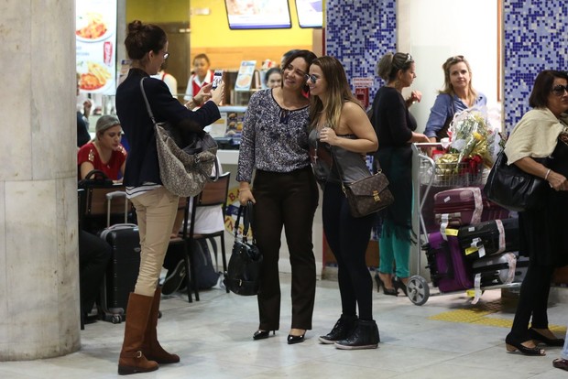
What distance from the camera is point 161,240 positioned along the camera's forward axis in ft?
39.3

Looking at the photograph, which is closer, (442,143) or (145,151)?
(145,151)

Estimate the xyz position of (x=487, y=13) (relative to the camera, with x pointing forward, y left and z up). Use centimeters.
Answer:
(1947, -190, 164)

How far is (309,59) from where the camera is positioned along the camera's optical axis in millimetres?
13371

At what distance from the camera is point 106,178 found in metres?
15.6

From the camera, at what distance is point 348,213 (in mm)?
12841

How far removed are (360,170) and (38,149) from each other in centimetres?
201

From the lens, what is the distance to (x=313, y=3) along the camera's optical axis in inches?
865

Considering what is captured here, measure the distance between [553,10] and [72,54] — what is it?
421 cm

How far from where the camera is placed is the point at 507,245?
15.1 m

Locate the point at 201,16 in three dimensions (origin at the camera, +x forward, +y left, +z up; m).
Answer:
(24.25, 0.96, 2.02)

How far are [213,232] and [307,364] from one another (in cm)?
511

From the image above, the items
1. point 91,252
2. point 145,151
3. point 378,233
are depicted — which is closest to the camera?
point 145,151

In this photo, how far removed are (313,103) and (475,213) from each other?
109 inches

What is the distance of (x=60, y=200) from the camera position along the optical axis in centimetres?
1262

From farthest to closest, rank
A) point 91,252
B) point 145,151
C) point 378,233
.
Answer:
point 378,233
point 91,252
point 145,151

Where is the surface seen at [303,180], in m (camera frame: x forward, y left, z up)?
(13.43, -0.13, 0.06)

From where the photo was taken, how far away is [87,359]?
12695 mm

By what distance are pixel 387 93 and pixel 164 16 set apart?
29.1 ft

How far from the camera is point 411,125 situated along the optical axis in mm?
16876

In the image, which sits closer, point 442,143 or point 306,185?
point 306,185

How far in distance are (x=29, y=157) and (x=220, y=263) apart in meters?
7.78
